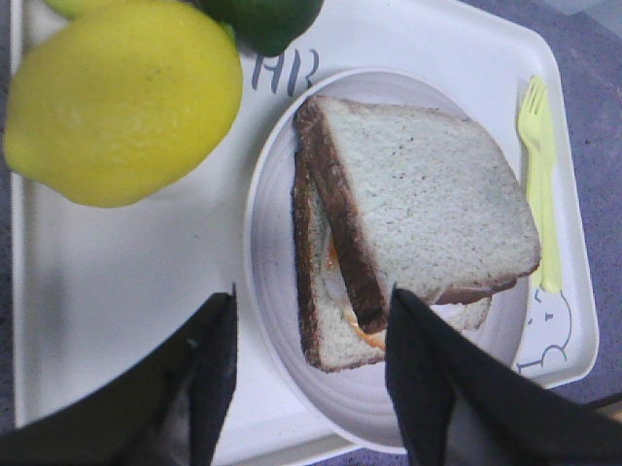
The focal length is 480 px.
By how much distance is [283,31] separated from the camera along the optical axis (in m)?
0.210

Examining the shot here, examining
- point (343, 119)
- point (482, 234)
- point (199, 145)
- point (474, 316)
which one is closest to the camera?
point (199, 145)

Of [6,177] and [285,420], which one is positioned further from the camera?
[285,420]

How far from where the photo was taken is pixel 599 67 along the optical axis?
0.474m

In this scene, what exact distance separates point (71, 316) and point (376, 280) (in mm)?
124

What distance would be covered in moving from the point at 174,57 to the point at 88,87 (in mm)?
30

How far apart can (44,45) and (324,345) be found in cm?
16.6

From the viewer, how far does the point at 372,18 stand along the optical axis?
30.2 cm

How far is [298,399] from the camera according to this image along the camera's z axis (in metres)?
0.215

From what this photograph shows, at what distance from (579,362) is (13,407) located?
366 millimetres

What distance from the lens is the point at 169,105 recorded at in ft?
0.535

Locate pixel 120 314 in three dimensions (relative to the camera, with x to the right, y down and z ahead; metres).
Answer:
(-0.079, 0.043, 0.199)

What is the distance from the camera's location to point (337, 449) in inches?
9.24

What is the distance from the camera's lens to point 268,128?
9.85 inches

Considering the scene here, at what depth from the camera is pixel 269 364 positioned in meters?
0.231

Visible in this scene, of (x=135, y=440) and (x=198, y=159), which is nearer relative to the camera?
(x=135, y=440)

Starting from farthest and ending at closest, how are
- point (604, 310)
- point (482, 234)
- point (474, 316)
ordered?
point (604, 310) > point (474, 316) > point (482, 234)

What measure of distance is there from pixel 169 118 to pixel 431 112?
0.161 m

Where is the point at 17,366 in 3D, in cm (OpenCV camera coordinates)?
(-10.4, 5.5, 16.9)

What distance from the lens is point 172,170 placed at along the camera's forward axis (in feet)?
0.570

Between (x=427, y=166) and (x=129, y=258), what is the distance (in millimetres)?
153

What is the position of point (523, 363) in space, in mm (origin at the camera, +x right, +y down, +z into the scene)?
(147, 106, 335)

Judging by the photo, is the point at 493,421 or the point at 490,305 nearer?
the point at 493,421
